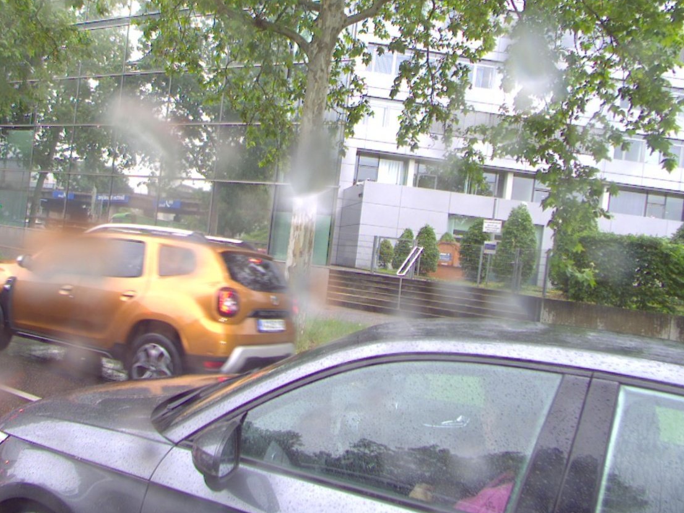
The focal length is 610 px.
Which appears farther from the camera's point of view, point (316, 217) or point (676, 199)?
point (676, 199)

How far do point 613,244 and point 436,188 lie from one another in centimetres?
3050

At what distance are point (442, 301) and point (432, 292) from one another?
1.82ft

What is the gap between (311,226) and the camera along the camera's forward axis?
32.6ft

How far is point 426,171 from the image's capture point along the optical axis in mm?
47760

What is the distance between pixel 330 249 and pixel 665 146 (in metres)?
11.6

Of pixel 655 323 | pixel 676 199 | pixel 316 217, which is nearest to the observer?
pixel 316 217

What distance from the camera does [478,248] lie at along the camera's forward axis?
24.0m

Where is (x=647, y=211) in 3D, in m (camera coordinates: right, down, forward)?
(22.99, -3.26, 50.14)

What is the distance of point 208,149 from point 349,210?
11.0 m

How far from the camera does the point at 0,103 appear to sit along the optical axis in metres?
17.2

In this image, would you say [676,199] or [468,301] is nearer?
[468,301]

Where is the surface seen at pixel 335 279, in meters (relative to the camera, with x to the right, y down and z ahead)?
(-0.26, 0.73, 20.60)

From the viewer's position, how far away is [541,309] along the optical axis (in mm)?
16990

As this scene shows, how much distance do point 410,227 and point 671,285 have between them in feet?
75.7

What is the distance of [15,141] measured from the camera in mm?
33536

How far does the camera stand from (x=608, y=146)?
919 centimetres

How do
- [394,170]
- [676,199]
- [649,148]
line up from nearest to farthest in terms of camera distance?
[649,148]
[394,170]
[676,199]

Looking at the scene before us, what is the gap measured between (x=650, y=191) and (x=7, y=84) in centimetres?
4648

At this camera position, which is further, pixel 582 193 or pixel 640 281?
pixel 640 281

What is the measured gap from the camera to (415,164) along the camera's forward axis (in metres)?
45.6

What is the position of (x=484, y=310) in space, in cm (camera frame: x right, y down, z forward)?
(397, 147, 1804)

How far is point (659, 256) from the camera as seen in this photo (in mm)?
16339
